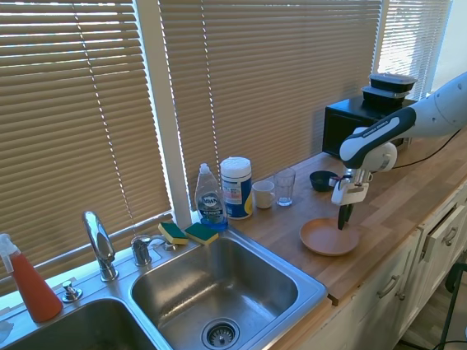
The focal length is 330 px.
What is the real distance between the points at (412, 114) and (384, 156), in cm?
17.8
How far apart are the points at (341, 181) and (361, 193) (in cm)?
16.1
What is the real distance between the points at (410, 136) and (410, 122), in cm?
4.3
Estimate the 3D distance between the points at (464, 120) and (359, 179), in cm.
37.0
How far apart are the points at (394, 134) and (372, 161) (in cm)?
12.9
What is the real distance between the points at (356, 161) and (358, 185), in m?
0.17
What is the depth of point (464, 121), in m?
0.75
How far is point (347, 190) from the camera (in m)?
1.06
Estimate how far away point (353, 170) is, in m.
1.07
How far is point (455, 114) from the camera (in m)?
0.74
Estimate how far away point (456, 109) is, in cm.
73.5
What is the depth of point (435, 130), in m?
0.80
